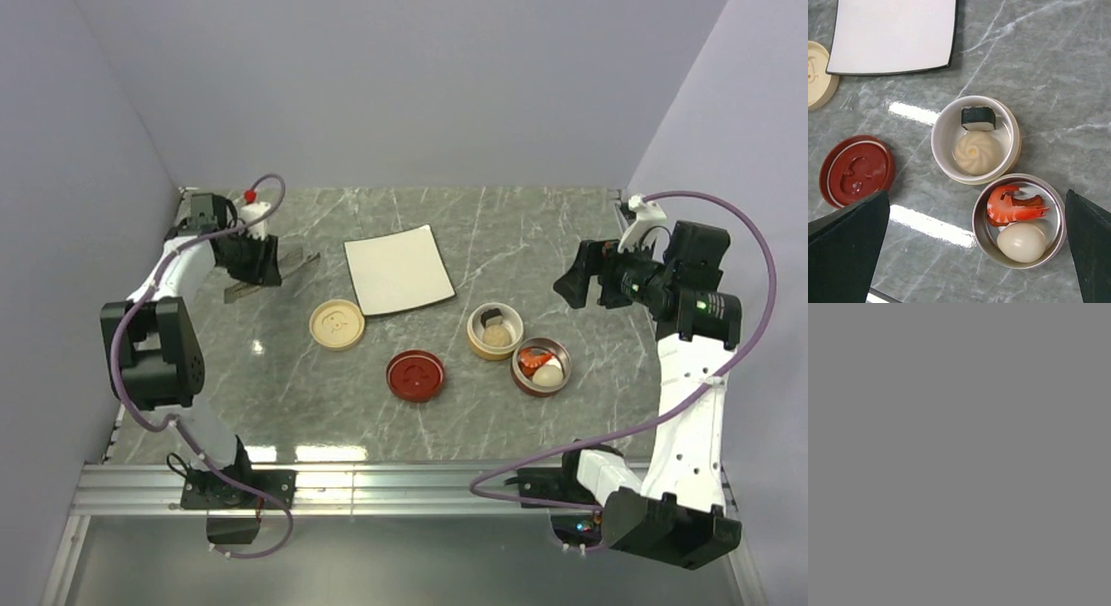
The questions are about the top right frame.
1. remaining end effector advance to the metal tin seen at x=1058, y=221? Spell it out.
four inches
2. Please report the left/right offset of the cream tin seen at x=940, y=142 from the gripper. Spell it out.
left two inches
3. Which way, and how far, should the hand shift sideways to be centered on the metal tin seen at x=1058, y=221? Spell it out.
right four inches
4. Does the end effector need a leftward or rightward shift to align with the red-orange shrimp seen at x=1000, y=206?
right
